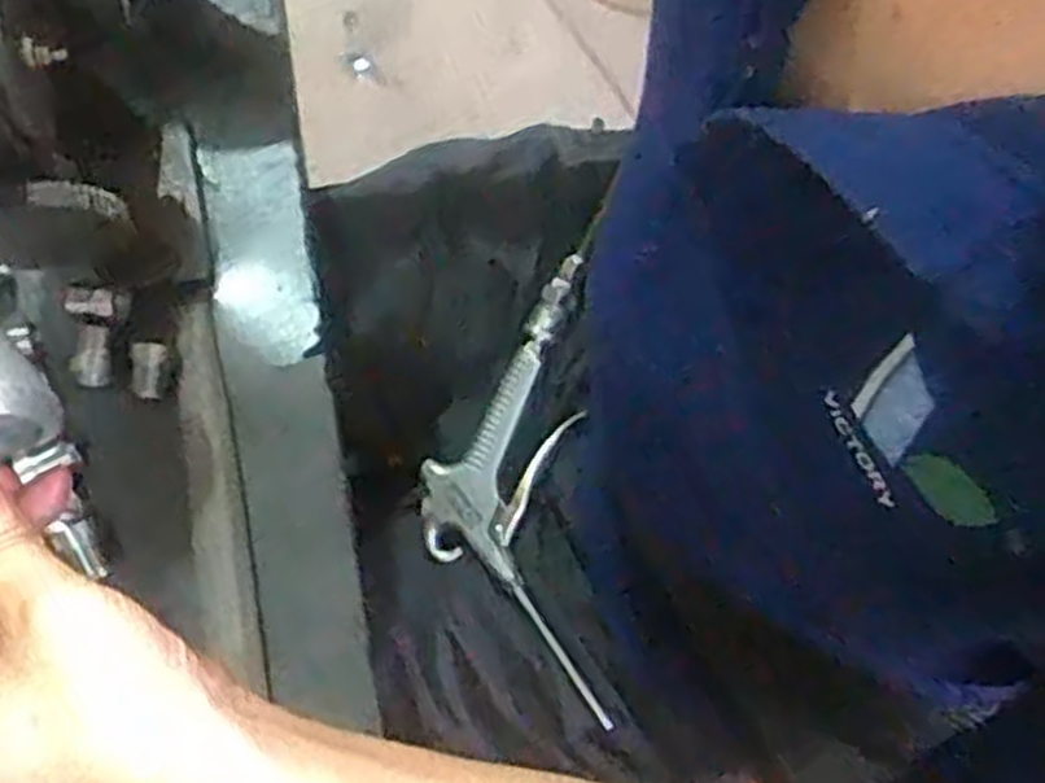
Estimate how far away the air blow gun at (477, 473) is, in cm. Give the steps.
Opposite edges: (572, 254), (605, 731)
Physical size ≈ 25.9 cm
Size in pixels = sqrt((605 - 572)^2 + (731 - 254)^2) = 478 px
Focal length ≈ 1030 px
Distance from the camera = focal length * physical size / size in pixels = 1030 * 25.9 / 478 = 55.8 cm
